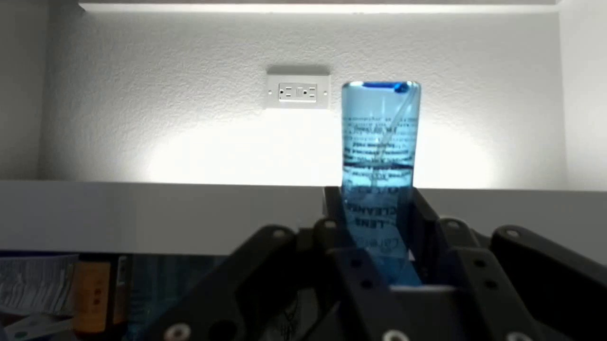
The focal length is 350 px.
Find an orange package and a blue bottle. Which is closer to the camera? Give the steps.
Orange package: pixel (92, 296), depth ≈ 29.2 cm
Blue bottle: pixel (380, 128), depth ≈ 14.3 cm
Comparison: 14.3 < 29.2
Answer: blue bottle
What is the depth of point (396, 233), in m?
0.15
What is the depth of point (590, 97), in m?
0.55
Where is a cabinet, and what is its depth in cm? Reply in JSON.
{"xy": [142, 218], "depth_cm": 28.2}
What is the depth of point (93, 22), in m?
0.63
